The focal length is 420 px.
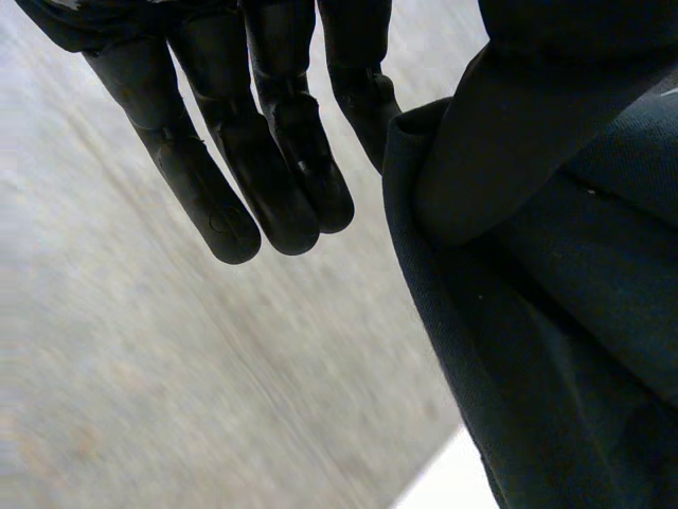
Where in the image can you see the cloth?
(551, 319)

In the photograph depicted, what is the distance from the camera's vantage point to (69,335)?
60.9cm

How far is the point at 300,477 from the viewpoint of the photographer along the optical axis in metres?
0.677

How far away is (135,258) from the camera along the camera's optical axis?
661mm

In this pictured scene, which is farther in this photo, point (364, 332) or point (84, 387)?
point (364, 332)

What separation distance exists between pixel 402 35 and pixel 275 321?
2.049 ft

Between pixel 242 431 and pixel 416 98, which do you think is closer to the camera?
pixel 242 431

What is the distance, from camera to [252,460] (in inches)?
25.95

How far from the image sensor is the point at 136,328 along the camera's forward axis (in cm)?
64.4

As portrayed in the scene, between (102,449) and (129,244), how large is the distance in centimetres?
30.5

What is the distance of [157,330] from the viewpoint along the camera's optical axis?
25.80 inches

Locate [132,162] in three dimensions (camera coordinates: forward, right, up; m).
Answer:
(0.679, -0.340, 0.156)

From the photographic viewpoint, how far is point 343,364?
749 millimetres

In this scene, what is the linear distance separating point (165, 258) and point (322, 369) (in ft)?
1.069

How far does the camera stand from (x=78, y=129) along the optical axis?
65.0cm

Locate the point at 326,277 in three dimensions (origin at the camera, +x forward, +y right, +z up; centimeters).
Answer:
(77.6, -2.5, -3.6)

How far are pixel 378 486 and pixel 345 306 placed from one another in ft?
1.035

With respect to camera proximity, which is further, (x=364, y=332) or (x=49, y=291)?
(x=364, y=332)
